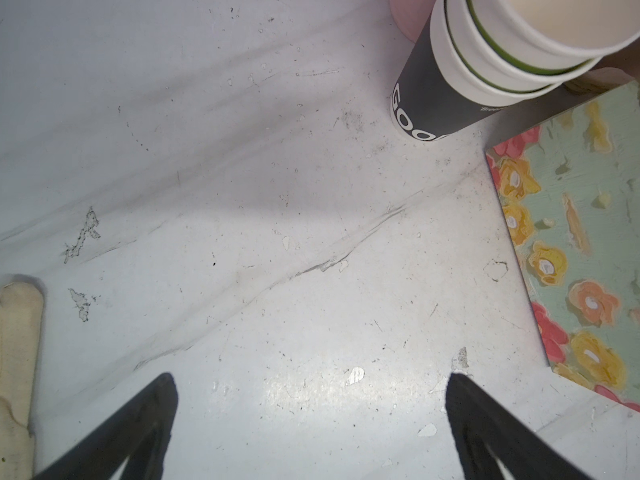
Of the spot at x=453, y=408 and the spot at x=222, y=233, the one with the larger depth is the spot at x=222, y=233.
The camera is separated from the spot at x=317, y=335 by 245 mm.
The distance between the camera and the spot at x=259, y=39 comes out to 242 mm.
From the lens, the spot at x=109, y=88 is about 227 mm away.
